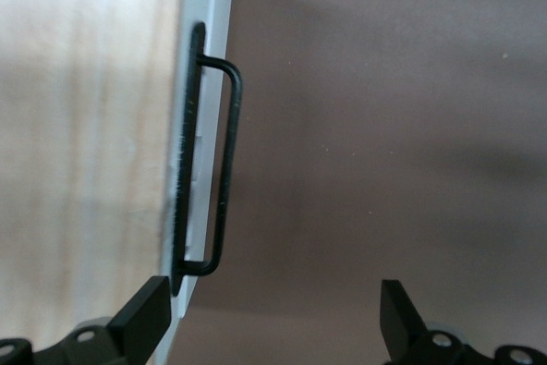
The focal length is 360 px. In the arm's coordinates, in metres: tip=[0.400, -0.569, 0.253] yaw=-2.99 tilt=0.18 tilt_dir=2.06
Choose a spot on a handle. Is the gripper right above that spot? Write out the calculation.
Handle: at (183, 267)
Spot straight below the gripper: (275, 159)
Error right in the picture ≈ -0.063 m
Error up in the picture ≈ -0.025 m
Picture right, in the arm's axes = (cos(yaw), sin(yaw)) = (cos(-2.99), sin(-2.99)) = (-0.989, -0.151)
Picture up, in the arm's axes = (-sin(yaw), cos(yaw)) = (0.151, -0.989)
Move = error right × picture right + error up × picture up = -0.063 × (-0.989, -0.151) + (-0.025) × (0.151, -0.989) = (0.059, 0.034) m
Target = tip + move = (0.400, -0.569) + (0.059, 0.034) = (0.459, -0.535) m
Length of the move = √(0.059² + 0.034²) = 0.068 m
Lined up (within 0.02 m)? 0.068 ≥ 0.02, so no
